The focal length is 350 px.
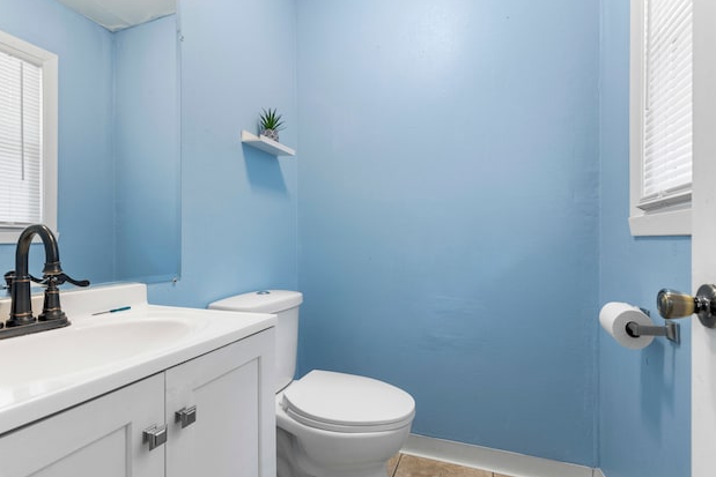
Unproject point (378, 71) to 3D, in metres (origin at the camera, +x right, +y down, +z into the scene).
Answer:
(0.10, -0.83, 1.72)

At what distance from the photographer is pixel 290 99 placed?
6.07 ft

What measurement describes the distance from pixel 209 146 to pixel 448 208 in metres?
1.04

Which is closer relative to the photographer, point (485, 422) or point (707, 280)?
point (707, 280)

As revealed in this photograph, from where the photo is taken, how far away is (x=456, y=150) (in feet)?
5.21

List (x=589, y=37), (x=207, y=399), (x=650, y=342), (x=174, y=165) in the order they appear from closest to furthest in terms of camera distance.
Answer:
(x=207, y=399) < (x=650, y=342) < (x=174, y=165) < (x=589, y=37)

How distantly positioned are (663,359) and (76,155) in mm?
1604

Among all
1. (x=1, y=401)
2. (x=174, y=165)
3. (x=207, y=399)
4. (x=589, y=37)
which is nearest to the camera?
(x=1, y=401)

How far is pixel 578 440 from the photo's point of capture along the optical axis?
1420mm

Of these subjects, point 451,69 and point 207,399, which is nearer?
point 207,399

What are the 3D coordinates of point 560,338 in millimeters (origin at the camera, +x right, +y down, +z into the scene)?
(851, 424, 1442)

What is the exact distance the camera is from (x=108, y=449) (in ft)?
1.71

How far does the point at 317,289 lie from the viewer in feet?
5.99

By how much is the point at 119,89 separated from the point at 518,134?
147cm

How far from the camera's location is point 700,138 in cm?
44

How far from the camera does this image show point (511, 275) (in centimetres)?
150

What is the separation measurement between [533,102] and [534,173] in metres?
0.31

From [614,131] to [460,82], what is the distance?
65 centimetres

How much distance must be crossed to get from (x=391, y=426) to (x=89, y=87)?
4.35 feet

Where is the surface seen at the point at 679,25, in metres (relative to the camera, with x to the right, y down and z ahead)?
(0.77, -0.51, 0.82)

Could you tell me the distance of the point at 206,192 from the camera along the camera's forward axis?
4.26 ft

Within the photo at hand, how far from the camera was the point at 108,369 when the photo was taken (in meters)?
0.53

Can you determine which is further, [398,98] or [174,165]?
[398,98]
